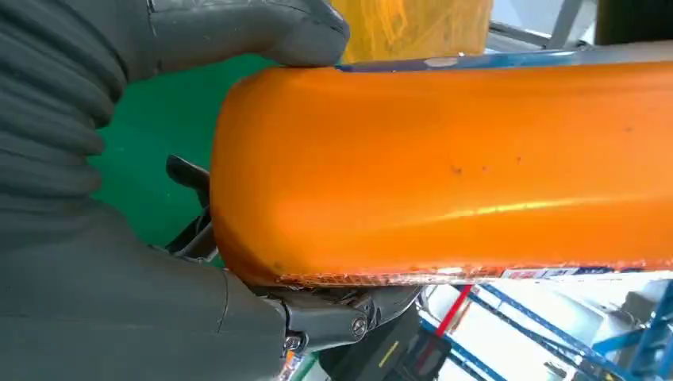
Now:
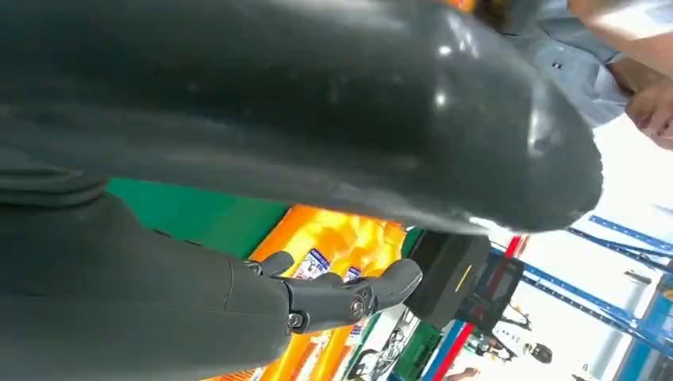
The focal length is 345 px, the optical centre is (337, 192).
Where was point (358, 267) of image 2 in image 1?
hidden
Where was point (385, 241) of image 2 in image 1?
hidden
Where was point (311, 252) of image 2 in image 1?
hidden
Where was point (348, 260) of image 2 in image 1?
hidden
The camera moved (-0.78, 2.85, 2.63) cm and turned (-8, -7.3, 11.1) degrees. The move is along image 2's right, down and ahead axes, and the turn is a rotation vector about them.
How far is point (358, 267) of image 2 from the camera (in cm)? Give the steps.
Match in image 1: hidden, so can't triangulate
Estimated depth: about 40.1 cm
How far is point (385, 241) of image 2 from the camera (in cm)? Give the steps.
Match in image 1: hidden, so can't triangulate
Estimated depth: about 44.7 cm
